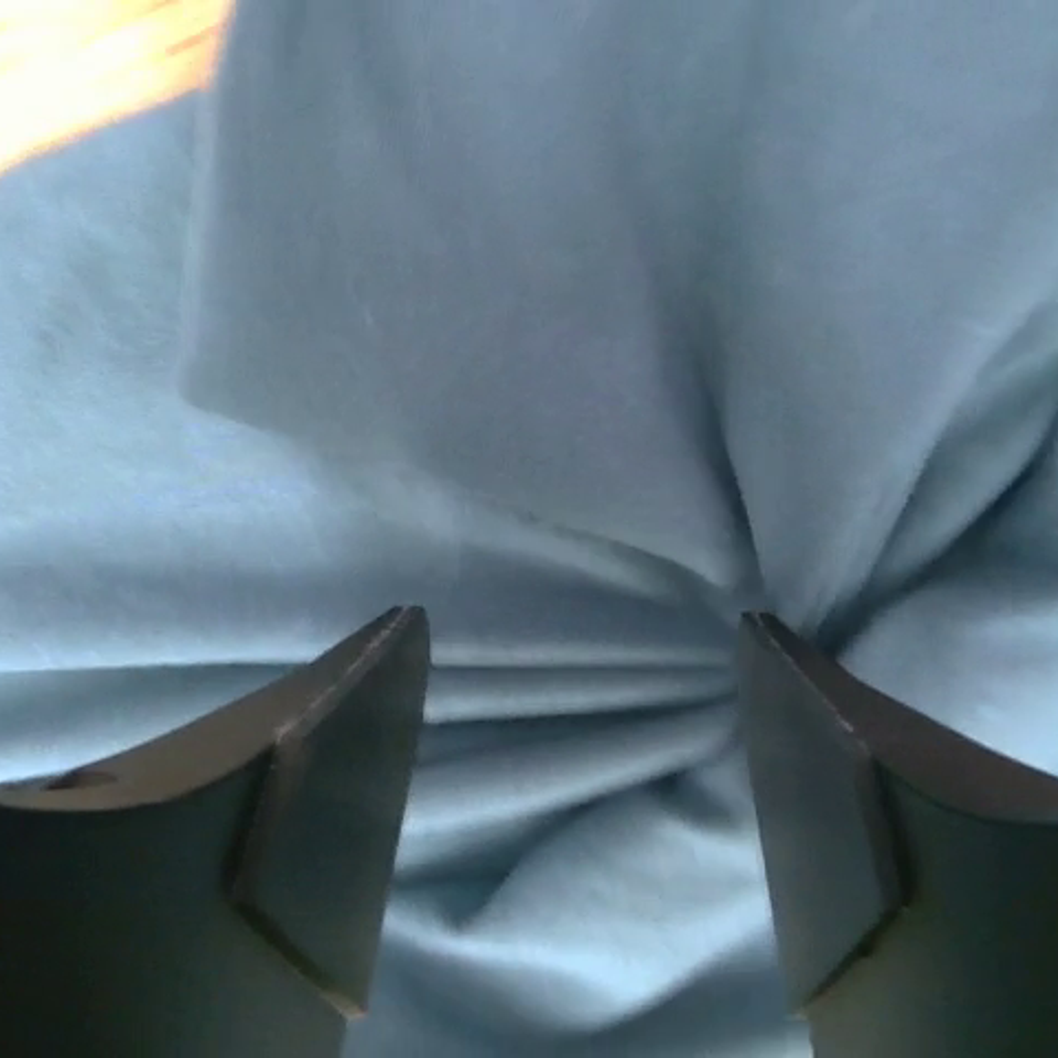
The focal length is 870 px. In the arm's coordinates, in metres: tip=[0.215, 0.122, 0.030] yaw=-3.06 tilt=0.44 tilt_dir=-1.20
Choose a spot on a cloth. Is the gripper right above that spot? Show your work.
Cloth: at (600, 329)
Going straight down, the gripper lands at: (587, 590)
Error right in the picture: about 0.002 m
Error up in the picture: about 0.049 m
Picture right, in the arm's axes = (cos(yaw), sin(yaw)) = (cos(-3.06), sin(-3.06)) = (-0.997, -0.082)
Picture up, in the arm's axes = (-sin(yaw), cos(yaw)) = (0.082, -0.997)
Move = error right * picture right + error up * picture up = 0.002 * (-0.997, -0.082) + 0.049 * (0.082, -0.997) = (0.002, -0.049) m
Target = tip + move = (0.215, 0.122) + (0.002, -0.049) = (0.217, 0.073) m
Distance to move = sqrt(0.002^2 + (-0.049)^2) = 0.049 m
Lined up (within 0.02 m)? 0.049 >= 0.02, so no
